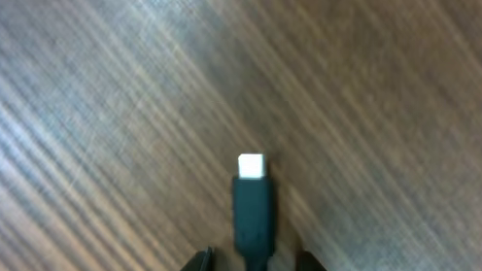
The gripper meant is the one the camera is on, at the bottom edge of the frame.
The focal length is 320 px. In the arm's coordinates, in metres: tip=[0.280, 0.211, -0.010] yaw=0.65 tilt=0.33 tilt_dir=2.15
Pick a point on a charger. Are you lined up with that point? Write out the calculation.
Charger: at (252, 205)
Where the gripper would land: (253, 266)
Gap right in the image ≈ -0.001 m
Gap up in the image ≈ 0.020 m
Image right, in the arm's axes = (cos(yaw), sin(yaw)) = (cos(0.65), sin(0.65)) = (0.796, 0.605)
Image up, in the arm's axes = (-sin(yaw), cos(yaw)) = (-0.605, 0.796)
Move = gap right × image right + gap up × image up = -0.001 × (0.796, 0.605) + 0.020 × (-0.605, 0.796) = (-0.013, 0.015) m
Goal = tip + move = (0.280, 0.211) + (-0.013, 0.015) = (0.267, 0.226) m
Distance to move = √((-0.013)² + 0.015²) = 0.01985 m
Lined up (within 0.02 m)? 0.01985 < 0.02, so yes
